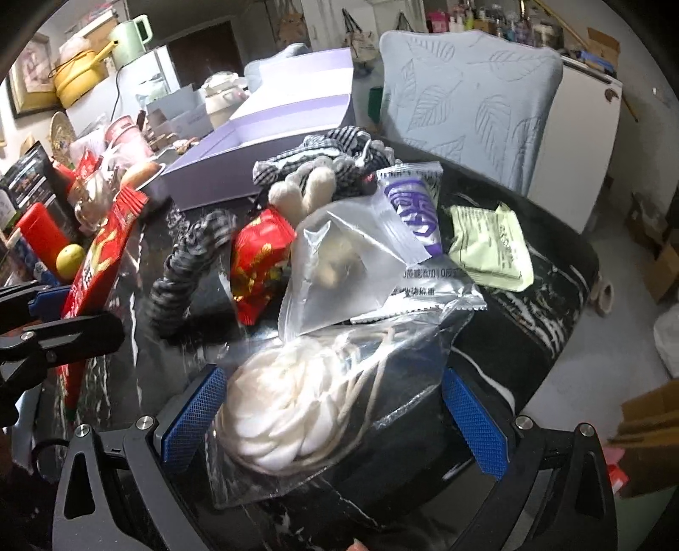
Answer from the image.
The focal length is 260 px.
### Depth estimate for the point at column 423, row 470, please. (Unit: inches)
3.5

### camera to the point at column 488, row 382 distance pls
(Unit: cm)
10.7

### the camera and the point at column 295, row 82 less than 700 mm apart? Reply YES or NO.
YES

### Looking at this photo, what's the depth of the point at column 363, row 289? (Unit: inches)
4.4

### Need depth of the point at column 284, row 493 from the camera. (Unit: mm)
90

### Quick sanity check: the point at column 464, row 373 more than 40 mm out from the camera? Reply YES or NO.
YES

